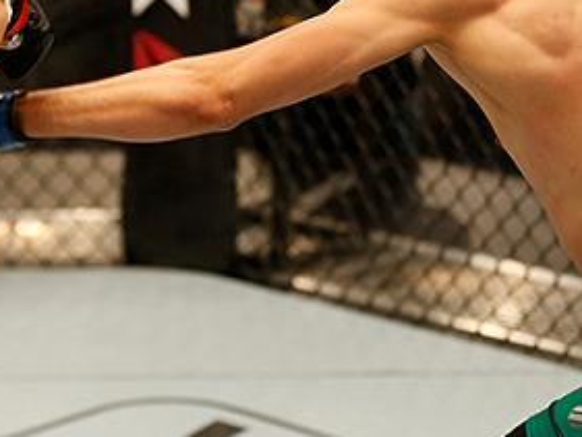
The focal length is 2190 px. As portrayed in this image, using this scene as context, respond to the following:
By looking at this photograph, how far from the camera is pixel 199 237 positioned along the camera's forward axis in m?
4.84

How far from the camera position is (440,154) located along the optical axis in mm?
4669

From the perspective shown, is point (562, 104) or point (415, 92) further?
point (415, 92)

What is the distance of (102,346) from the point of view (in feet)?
14.4

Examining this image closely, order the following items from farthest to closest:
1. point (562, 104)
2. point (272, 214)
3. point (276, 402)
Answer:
point (272, 214) → point (276, 402) → point (562, 104)

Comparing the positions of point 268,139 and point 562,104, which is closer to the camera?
point 562,104

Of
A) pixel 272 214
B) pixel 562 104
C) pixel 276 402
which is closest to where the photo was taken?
pixel 562 104

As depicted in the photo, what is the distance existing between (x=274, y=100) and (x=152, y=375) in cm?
186

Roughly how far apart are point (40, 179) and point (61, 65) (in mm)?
331

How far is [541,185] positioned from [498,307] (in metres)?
2.13

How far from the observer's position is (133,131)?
8.10ft

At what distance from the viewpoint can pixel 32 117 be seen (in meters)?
2.51

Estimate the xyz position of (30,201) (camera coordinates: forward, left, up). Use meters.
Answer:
(5.14, 0.61, 0.04)

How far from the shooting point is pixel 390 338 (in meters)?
4.46

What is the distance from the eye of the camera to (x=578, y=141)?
237cm

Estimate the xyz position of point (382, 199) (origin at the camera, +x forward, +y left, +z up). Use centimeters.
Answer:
(475, -20, 4)

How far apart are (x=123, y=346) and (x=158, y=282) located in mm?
431

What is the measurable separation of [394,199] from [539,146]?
235 centimetres

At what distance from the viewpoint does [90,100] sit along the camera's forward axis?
97.5 inches

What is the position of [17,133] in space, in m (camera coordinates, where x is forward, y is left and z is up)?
(2.52, 0.32, 0.10)

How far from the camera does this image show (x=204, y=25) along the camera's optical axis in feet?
15.3

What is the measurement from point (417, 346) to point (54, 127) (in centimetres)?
203
